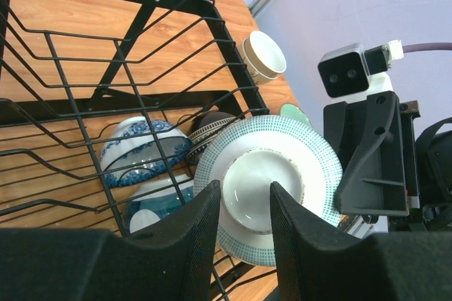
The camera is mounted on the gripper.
Operator: Does the blue-and-white patterned bowl at 126,152 sit on the left-hand side of the gripper in this picture? Write 1 for yes and 0 for no.
Robot: 1
